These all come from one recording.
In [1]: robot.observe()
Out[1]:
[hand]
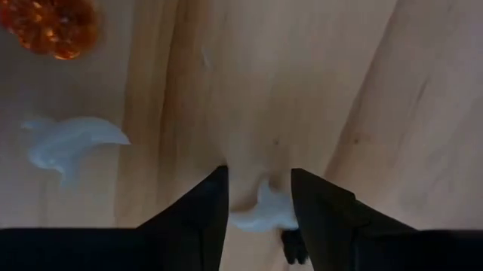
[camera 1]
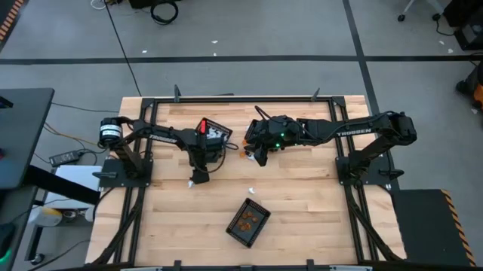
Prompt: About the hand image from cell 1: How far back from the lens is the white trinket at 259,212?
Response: 0.121 metres

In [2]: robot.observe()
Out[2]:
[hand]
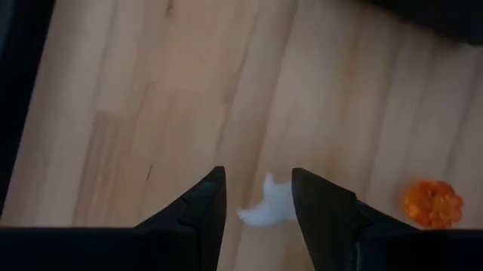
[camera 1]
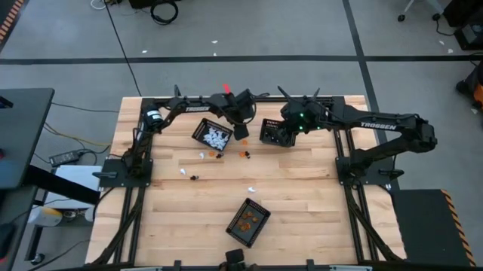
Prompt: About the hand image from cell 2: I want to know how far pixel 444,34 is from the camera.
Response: 0.117 metres

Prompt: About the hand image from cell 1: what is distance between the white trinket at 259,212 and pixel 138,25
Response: 0.096 metres

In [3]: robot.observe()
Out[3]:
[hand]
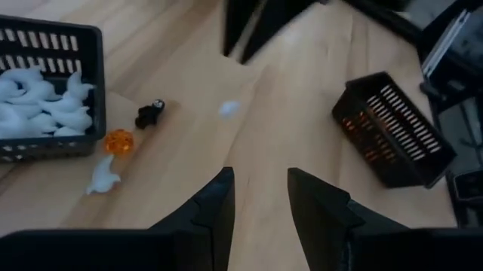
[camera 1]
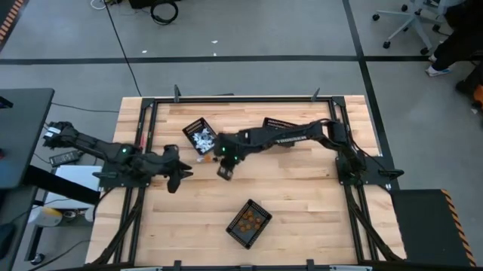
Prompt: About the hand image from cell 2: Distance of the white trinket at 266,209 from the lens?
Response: 0.123 metres

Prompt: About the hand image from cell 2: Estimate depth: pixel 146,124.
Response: 0.128 metres

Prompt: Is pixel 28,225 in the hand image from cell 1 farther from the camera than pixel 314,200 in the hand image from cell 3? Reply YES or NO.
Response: YES

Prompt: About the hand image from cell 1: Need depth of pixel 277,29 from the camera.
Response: 0.090 metres

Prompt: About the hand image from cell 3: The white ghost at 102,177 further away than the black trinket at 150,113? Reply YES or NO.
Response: NO

